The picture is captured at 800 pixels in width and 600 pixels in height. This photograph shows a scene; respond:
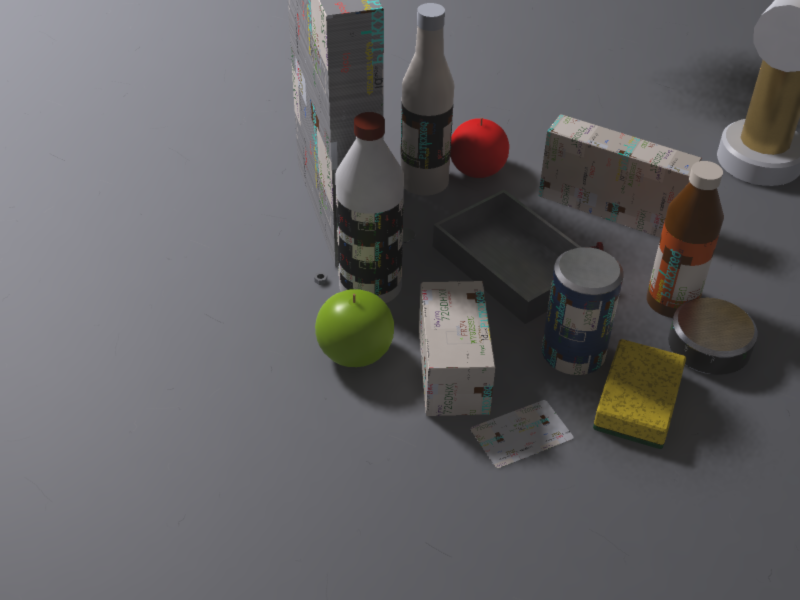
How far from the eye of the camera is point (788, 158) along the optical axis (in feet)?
4.230

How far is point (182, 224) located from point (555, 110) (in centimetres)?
52.4

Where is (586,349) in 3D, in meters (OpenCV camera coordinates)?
(0.184, 0.049, 1.044)

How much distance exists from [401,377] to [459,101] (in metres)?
0.506

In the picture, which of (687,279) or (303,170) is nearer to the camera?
(687,279)

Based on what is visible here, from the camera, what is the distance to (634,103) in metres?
1.433

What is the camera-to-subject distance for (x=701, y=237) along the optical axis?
1.058m

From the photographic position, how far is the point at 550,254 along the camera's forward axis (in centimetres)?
120.4

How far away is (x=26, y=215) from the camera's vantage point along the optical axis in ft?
4.082

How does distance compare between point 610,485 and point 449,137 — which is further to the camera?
point 449,137

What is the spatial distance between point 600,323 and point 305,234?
37.9cm

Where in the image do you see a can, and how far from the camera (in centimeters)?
(712, 335), 107.0 centimeters

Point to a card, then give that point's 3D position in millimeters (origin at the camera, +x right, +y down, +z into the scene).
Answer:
(521, 433), at (117, 129, 1019)

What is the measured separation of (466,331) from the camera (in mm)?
1021

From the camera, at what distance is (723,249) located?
1.219m

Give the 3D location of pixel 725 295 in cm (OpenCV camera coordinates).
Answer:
(35.8, -0.5, 116.4)

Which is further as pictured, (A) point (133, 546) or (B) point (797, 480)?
(B) point (797, 480)

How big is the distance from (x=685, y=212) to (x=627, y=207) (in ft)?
0.588

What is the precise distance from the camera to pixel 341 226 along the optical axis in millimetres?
1086
